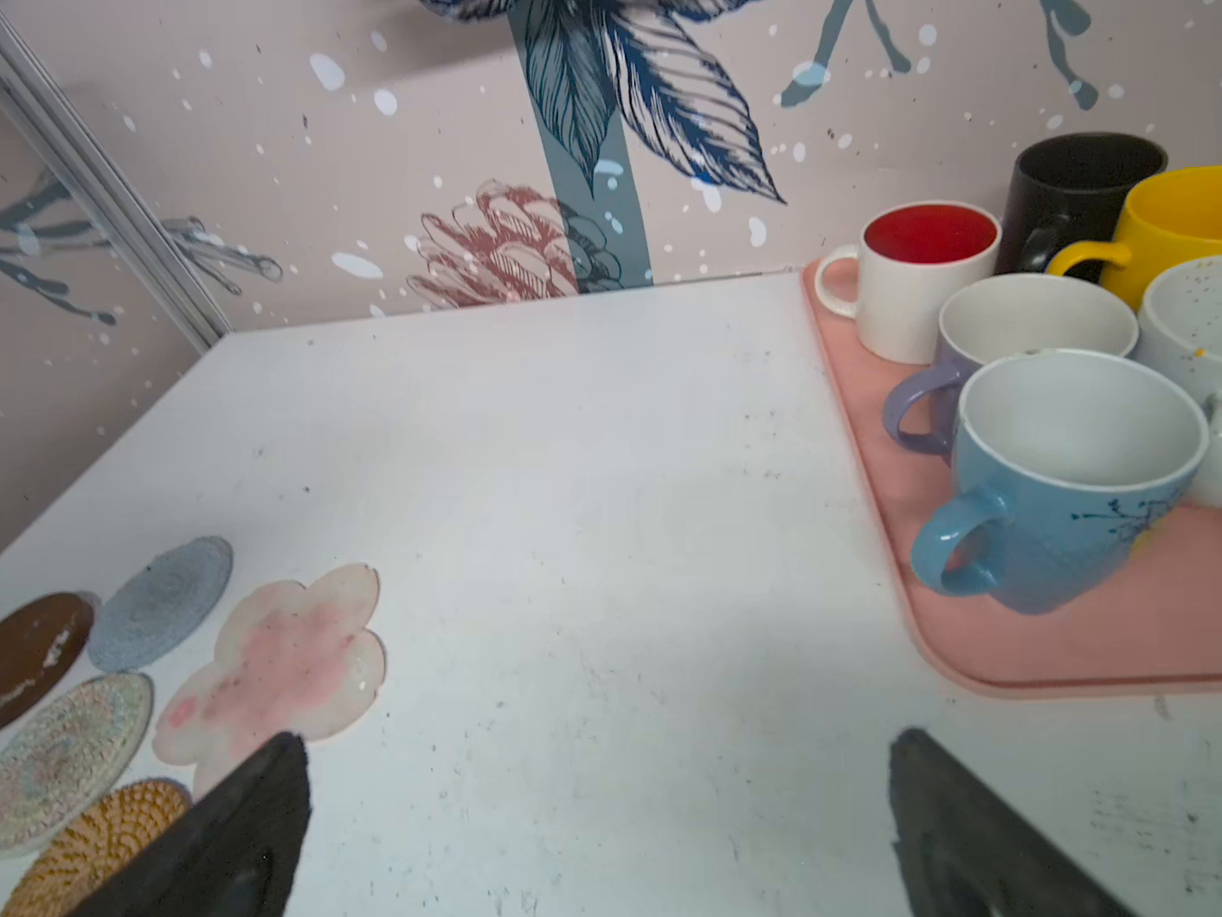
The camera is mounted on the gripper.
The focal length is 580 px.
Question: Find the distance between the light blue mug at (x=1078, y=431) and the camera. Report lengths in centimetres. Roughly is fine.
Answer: ~27 centimetres

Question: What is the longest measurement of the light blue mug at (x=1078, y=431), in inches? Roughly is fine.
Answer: ~5 inches

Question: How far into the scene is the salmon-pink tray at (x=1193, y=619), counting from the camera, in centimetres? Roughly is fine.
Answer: ~27 centimetres

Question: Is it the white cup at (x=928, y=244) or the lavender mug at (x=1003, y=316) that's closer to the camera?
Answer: the lavender mug

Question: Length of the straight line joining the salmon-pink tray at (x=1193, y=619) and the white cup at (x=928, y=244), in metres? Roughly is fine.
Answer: ~0.26 metres

